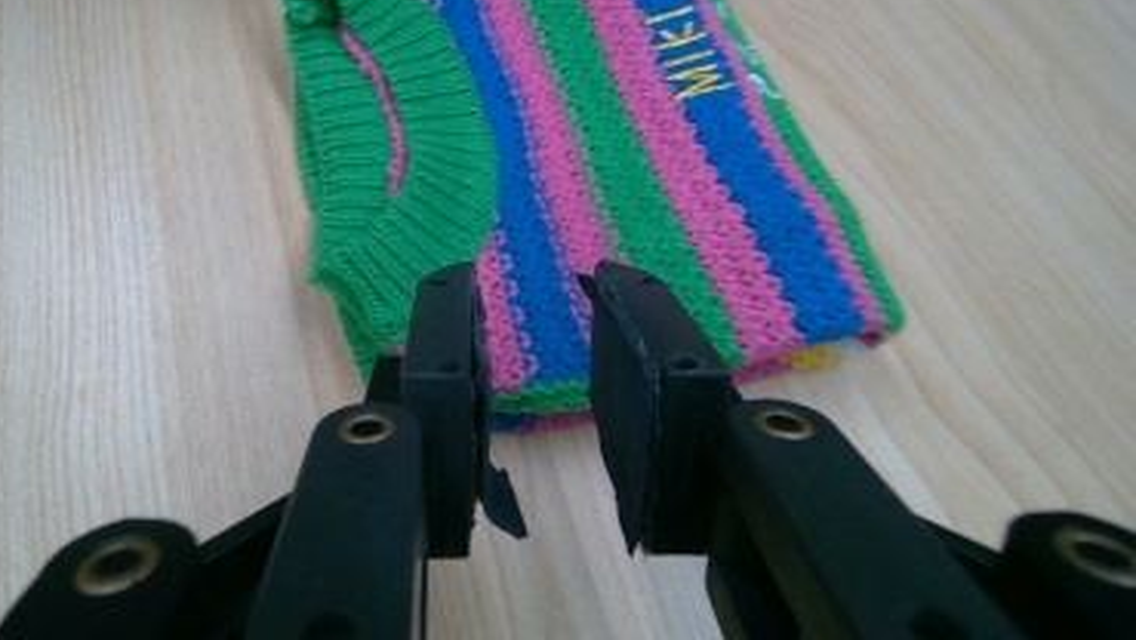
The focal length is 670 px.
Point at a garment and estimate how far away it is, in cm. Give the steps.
Location: (549, 127)
Edge pixels: (308, 195), (782, 100)
Apparent size = √((782 − 308)² + (195 − 100)²) = 483 px
Actual size ≈ 12.6 cm
Distance = focal length × actual size / apparent size = 670 × 12.6 / 483 = 17.5 cm
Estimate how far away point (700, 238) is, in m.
0.157
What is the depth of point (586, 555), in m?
0.140
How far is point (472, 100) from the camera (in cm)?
17.7
